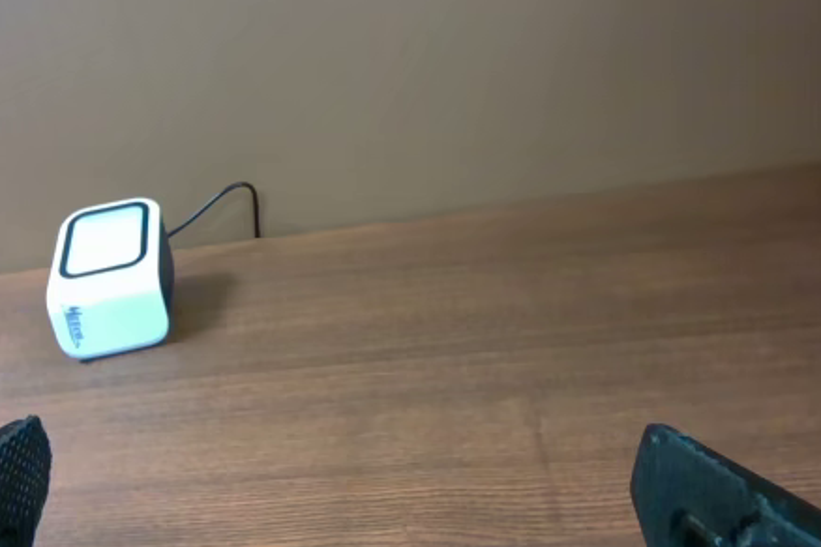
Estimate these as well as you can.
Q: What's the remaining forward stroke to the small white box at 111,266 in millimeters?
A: 357
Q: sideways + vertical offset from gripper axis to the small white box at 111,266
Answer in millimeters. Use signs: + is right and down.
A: (-187, 159)
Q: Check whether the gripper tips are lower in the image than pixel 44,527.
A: no
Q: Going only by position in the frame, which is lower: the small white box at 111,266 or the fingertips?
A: the fingertips
